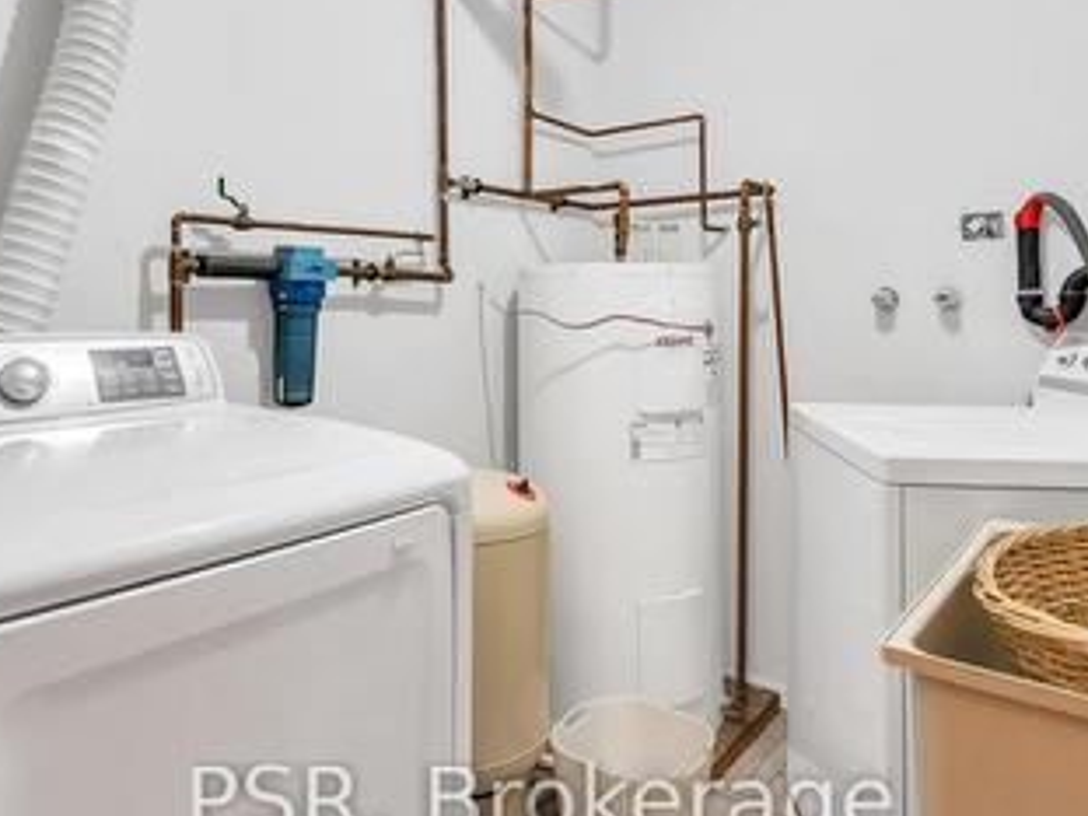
Which is bigger, the vertical copper pipe located at (746,330) or the blue filter canister located at (299,320)?

the vertical copper pipe

Of the two, the vertical copper pipe located at (746,330) and the blue filter canister located at (299,320), which one is farther back?

the vertical copper pipe

